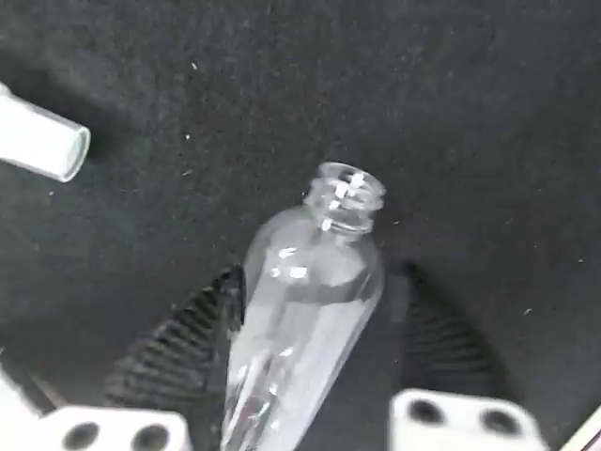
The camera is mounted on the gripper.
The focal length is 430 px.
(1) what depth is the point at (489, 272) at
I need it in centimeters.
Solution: 15.2 centimeters
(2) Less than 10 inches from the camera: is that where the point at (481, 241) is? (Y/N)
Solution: Y
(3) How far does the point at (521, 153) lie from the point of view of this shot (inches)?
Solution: 5.2 inches
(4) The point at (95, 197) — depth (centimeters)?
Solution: 14.2 centimeters
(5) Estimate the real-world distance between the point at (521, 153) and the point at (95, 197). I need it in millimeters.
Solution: 137 millimeters
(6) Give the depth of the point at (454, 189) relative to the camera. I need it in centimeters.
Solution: 13.8 centimeters
